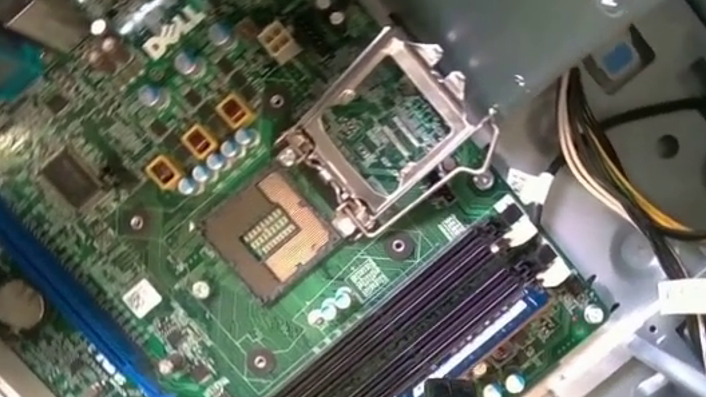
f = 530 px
**Question:** For the motherboard at pixel (253, 231) to end up at the chip at pixel (66, 171), does it shift right or left?
**Answer:** left

**Question:** Is the chip at pixel (66, 171) too wide for a 4 centimeters grip? Return a boolean.
**Answer:** false

**Question:** Up or down in the image: which way must the chip at pixel (66, 171) move to reach the motherboard at pixel (253, 231)?
**Answer:** down

